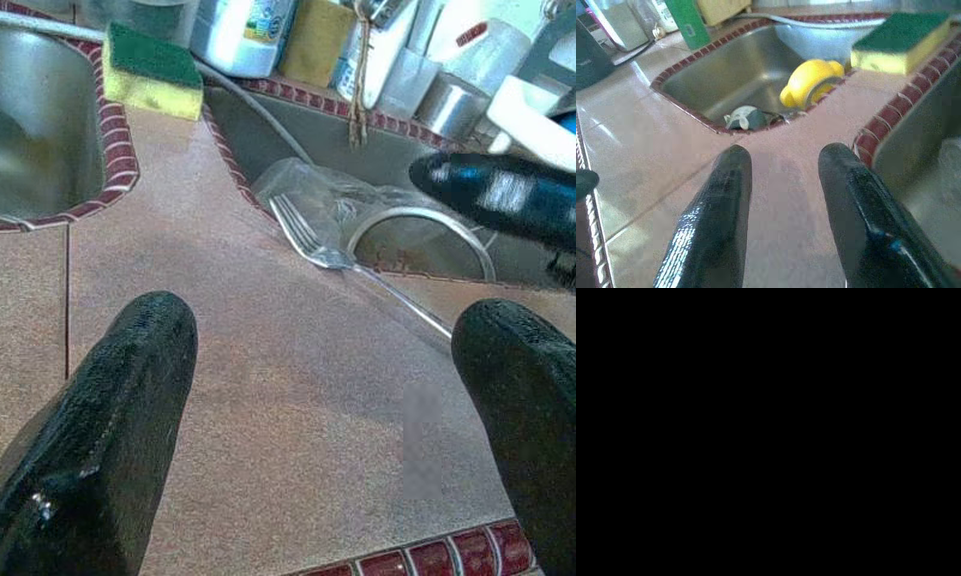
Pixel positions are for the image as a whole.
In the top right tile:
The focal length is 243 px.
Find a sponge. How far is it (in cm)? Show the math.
Location: (904, 33)
Opposite edges: (865, 70), (943, 11)
Size in pixels = sqrt((943 - 865)^2 + (70 - 11)^2) = 98 px
Real size: about 10.3 cm
Distance = focal length * real size / size in pixels = 243 * 10.3 / 98 = 25.5 cm
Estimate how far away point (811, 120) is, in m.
0.232
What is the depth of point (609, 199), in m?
0.234
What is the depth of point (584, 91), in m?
0.617
